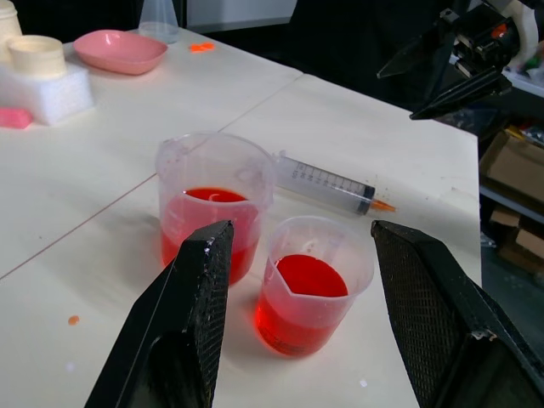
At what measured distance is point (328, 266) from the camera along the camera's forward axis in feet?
0.905

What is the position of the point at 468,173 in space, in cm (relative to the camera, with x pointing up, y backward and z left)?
(5.4, -55.8, -33.2)

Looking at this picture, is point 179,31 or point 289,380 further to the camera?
point 179,31

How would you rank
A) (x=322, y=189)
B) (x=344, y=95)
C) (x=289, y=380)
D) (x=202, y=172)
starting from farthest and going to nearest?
(x=344, y=95) > (x=322, y=189) > (x=202, y=172) > (x=289, y=380)

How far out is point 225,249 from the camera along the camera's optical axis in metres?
0.090

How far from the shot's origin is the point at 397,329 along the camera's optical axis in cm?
8.3

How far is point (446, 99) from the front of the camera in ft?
0.964

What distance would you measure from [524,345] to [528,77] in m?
1.628

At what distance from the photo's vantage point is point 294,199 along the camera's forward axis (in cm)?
41.4

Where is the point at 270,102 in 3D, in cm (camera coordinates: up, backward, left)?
(18.8, -61.1, 0.0)

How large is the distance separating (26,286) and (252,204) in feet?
0.642

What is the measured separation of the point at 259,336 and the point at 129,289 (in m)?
0.116

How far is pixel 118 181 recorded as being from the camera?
37.8 cm

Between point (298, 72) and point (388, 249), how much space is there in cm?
76.0

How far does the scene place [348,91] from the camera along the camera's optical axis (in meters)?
0.760

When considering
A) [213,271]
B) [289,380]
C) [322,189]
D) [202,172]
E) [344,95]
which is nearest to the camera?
[213,271]

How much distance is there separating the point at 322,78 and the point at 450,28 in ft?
1.680

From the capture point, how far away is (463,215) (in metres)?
0.464

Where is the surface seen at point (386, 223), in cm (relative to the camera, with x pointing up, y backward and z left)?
(-0.5, -10.0, -3.4)

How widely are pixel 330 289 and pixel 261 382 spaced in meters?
0.085

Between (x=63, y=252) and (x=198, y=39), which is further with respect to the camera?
(x=198, y=39)

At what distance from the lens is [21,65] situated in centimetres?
40.2
